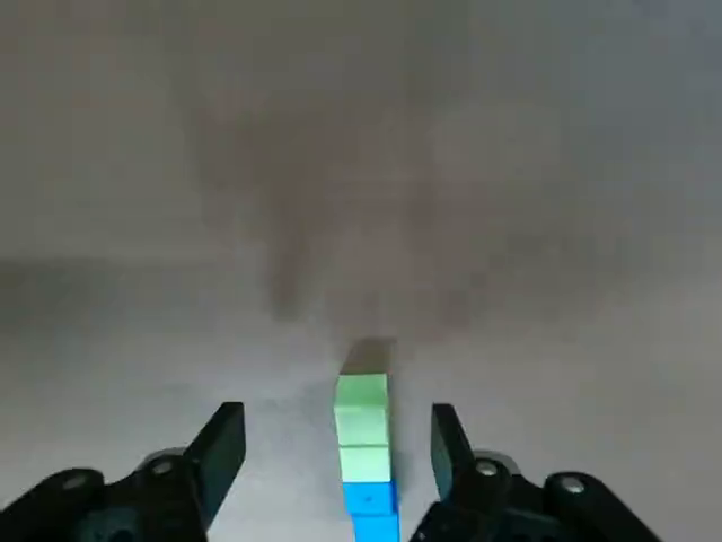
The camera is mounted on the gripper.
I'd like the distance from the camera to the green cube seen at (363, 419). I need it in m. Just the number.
0.160
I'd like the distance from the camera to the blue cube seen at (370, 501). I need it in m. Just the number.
0.178
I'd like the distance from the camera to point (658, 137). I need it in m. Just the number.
0.138
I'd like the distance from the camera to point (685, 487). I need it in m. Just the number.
0.192
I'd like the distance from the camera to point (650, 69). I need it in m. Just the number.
0.130
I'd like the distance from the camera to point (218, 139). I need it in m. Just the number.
0.146
